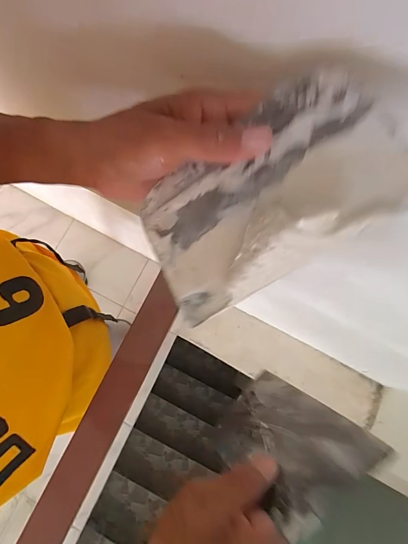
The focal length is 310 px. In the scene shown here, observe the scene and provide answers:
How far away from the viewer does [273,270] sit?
0.179 metres

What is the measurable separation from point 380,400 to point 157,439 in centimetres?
174.9

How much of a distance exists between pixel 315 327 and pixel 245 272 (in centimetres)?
111.7

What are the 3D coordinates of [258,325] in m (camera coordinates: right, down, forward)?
(0.209, 0.212, 1.371)

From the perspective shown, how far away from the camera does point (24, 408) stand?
303 millimetres

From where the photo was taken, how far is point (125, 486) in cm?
222.5

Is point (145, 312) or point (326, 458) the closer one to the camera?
point (326, 458)

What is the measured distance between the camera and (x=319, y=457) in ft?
0.820

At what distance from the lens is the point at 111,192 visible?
22.2 cm

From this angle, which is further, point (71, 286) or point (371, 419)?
point (371, 419)

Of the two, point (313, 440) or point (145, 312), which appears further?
point (145, 312)

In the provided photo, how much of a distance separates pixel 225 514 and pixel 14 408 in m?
0.213

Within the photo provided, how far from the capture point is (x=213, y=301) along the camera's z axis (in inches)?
7.51

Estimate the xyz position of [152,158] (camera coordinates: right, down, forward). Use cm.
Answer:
(-3.1, -6.7, 17.6)

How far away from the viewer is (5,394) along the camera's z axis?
28.8 cm

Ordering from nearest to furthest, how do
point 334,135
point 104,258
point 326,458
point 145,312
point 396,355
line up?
point 334,135, point 326,458, point 145,312, point 396,355, point 104,258

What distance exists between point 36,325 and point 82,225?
102.5 cm

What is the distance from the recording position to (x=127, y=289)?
4.254ft

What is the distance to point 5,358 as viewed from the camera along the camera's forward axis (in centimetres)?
29.8

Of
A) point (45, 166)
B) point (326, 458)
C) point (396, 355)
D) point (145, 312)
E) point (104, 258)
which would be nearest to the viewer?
point (45, 166)

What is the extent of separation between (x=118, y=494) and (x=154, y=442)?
422 mm

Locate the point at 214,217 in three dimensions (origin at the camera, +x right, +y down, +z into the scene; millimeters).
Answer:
(4, -35, 195)

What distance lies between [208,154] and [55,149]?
0.377ft
